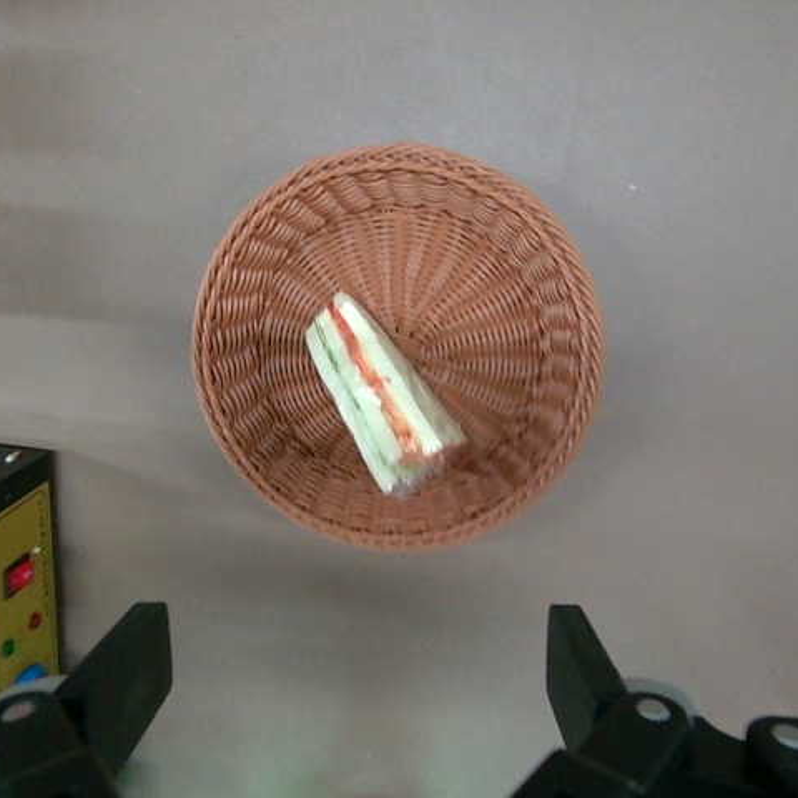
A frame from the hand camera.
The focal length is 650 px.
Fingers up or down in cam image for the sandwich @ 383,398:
up
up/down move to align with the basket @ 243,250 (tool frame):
up: 4.4 inches
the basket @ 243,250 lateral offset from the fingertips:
left: 4.0 inches
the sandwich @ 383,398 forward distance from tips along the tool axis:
10.4 inches
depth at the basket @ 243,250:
17.6 inches
